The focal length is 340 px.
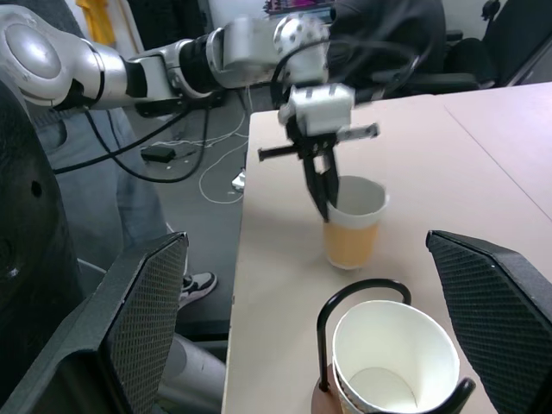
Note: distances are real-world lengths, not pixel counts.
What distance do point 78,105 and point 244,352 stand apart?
29.5 centimetres

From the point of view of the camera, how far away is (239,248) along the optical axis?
42.9 centimetres

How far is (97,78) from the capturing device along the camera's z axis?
0.337 metres

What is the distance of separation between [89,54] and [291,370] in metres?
0.354

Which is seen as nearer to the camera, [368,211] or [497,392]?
[497,392]

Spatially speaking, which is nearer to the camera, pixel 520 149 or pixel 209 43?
pixel 209 43

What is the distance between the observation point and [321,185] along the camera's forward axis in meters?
0.349

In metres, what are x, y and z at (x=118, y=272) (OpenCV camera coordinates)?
(-0.033, 0.014, 0.072)

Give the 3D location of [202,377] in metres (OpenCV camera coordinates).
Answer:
(-0.107, 0.262, 0.520)

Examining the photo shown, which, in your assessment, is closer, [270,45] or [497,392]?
[497,392]

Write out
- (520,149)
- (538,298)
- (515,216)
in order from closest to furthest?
1. (538,298)
2. (515,216)
3. (520,149)

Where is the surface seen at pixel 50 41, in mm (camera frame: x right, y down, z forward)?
(-186, -139, 282)

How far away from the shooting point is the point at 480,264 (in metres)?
0.078

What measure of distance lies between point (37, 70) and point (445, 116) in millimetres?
645

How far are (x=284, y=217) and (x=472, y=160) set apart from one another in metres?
0.314

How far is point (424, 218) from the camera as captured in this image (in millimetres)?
432

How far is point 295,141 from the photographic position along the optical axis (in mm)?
351

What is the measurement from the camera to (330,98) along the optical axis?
29.7 cm

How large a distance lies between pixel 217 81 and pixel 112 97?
11.5 cm

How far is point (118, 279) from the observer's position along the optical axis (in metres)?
0.070

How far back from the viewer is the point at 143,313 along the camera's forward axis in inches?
2.76

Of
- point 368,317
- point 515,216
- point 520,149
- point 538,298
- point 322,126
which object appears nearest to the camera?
point 538,298

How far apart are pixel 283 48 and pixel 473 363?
325mm
